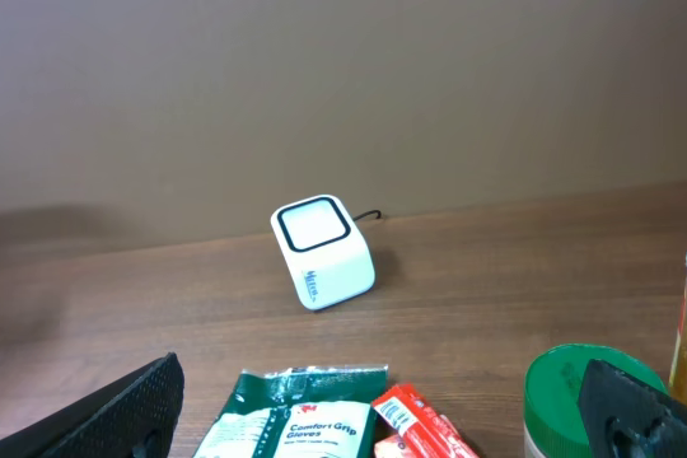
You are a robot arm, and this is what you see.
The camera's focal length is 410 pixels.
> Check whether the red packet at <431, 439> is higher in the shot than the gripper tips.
No
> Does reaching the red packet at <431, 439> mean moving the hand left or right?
Right
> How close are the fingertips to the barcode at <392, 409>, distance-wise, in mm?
203 millimeters
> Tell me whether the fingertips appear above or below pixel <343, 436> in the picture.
Above
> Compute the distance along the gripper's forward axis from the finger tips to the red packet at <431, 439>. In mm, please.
102 millimeters
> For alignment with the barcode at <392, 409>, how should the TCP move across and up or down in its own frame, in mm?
Right by 7 millimeters / down by 156 millimeters
